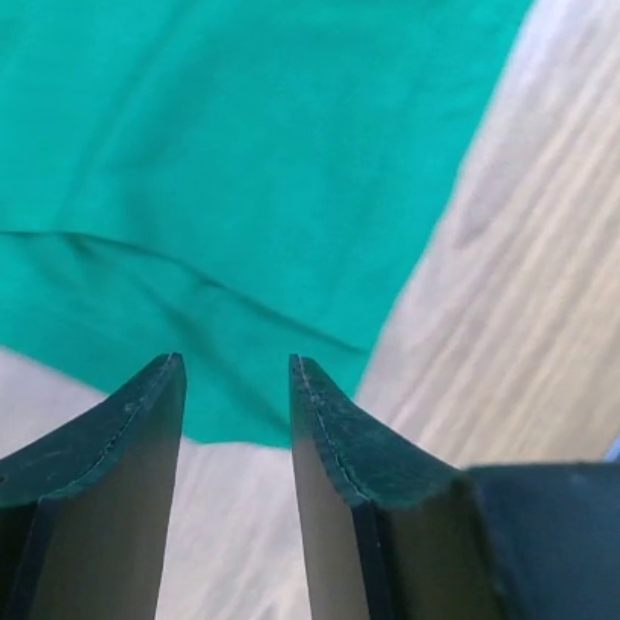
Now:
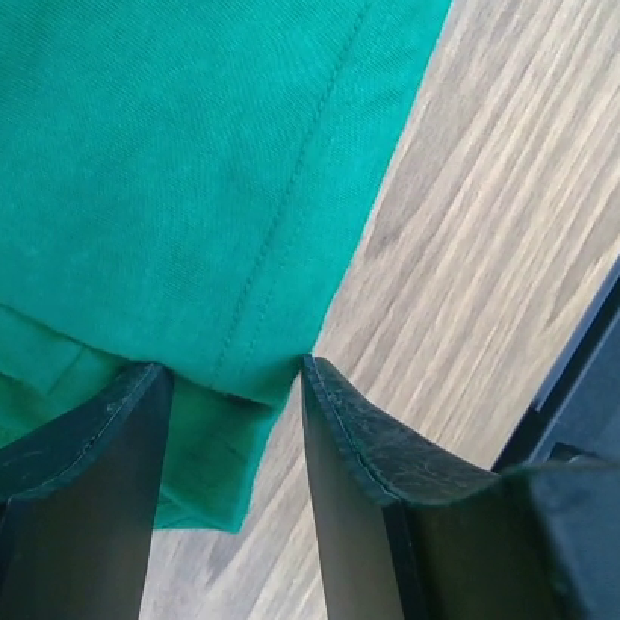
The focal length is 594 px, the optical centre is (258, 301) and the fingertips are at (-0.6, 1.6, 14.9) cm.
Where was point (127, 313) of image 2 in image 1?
[257, 269]
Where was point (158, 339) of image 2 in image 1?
[277, 290]
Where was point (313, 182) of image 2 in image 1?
[397, 178]
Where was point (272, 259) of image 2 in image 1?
[365, 235]
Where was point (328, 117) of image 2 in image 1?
[408, 130]
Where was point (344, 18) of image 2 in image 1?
[417, 58]
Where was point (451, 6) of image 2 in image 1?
[517, 43]
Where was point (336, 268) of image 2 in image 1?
[415, 246]
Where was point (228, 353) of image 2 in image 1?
[329, 304]
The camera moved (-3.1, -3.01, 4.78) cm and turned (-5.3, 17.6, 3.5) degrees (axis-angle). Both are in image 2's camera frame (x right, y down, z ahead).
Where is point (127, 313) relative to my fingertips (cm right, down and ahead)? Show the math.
In image 1: (257, 269)
Lens distortion: small
With the camera's turn undone = (257, 269) rotated by (5.3, -17.6, -3.5) degrees = (64, 216)
Shift in y = 216 - 313 = -97 px
Pixels from centre = 216 - 301 = -85 px
Depth = (focal length * move down - pixels from centre * move ahead) / shift = (594 * (-3.01) - (-85) * 4.78) / (-97) = (-1787.94 - (-406.3)) / (-97) = -1381.64 / (-97) = 14.2 cm
Right of the camera = (x - centre x) * depth / focal length = (127 - 258) * 14.2 / 594 = -3.1 cm
Down from the camera = (y - centre y) * depth / focal length = (313 - 301) * 14.2 / 594 = 0.3 cm
Offset = (right, down, depth) - fingertips = (-3.1, 0.3, 14.2) - (-0.6, 1.6, 14.9) = (-2.5, -1.3, -0.7) cm
Would closing now pinch that exact spot? maybe
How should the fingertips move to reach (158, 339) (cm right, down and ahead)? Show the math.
In image 1: (277, 290)
Lens distortion: small
With the camera's turn undone = (277, 290) rotated by (5.3, -17.6, -3.5) degrees = (87, 237)
Shift in y = 237 - 339 = -102 px
Pixels from centre = 237 - 301 = -64 px
Depth = (focal length * move down - pixels from centre * move ahead) / shift = (594 * (-3.01) - (-64) * 4.78) / (-102) = (-1787.94 - (-305.92)) / (-102) = -1482.02 / (-102) = 14.5 cm
Right of the camera = (x - centre x) * depth / focal length = (158 - 258) * 14.5 / 594 = -2.4 cm
Down from the camera = (y - centre y) * depth / focal length = (339 - 301) * 14.5 / 594 = 0.9 cm
Offset = (right, down, depth) - fingertips = (-2.4, 0.9, 14.5) - (-0.6, 1.6, 14.9) = (-1.8, -0.7, -0.4) cm
Would closing now pinch that exact spot? yes
